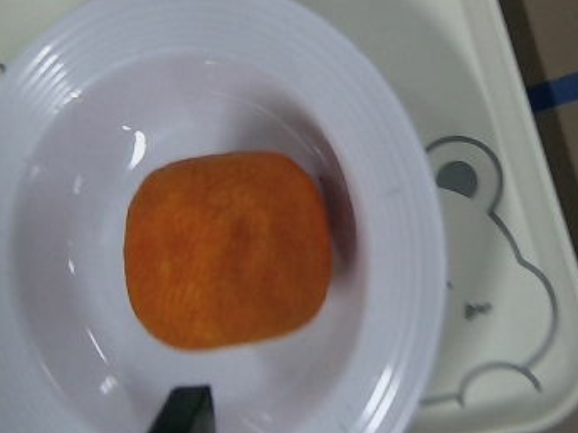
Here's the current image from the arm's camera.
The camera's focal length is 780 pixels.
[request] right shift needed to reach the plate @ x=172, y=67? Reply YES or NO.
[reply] NO.
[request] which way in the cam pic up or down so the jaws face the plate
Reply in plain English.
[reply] Up in the wrist-cam view.
